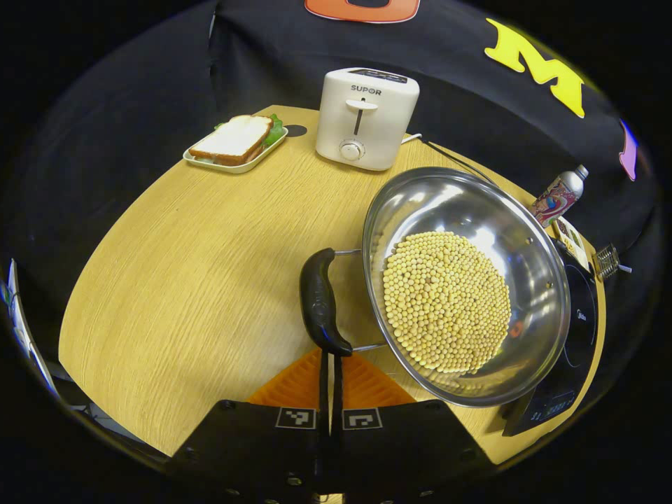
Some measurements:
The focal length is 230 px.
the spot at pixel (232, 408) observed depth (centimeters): 6
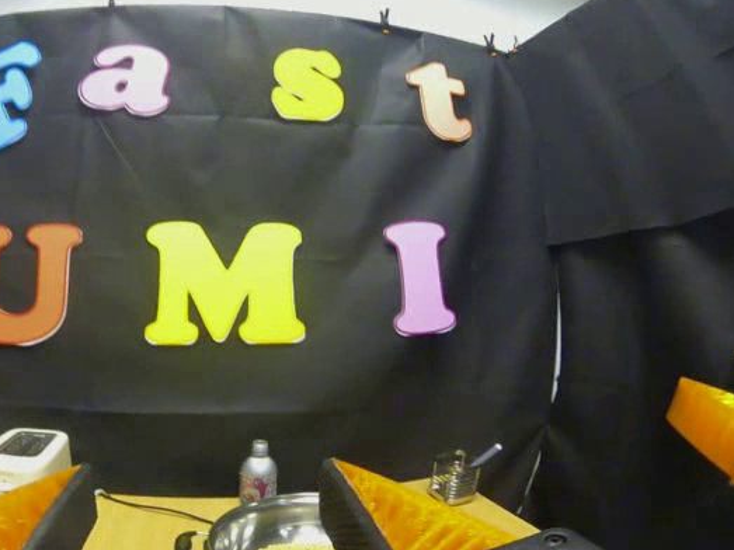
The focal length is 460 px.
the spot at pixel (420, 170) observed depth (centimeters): 114
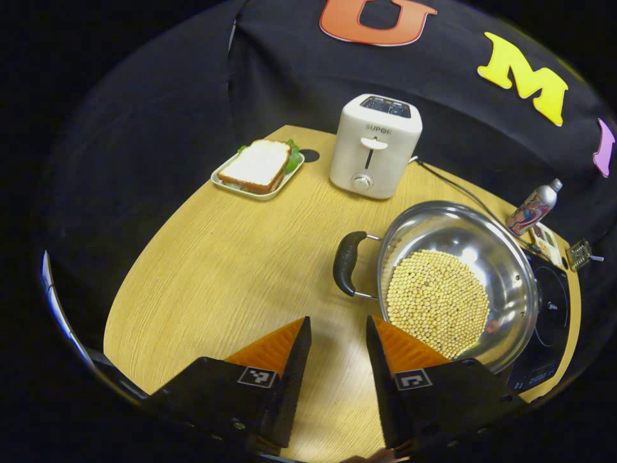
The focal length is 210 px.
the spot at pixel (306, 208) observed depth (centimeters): 31
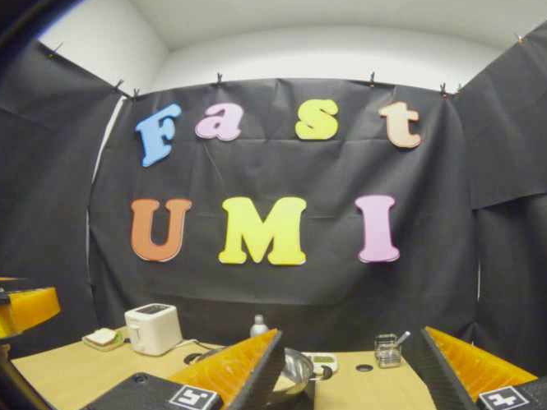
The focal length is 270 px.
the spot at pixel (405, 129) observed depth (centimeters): 112
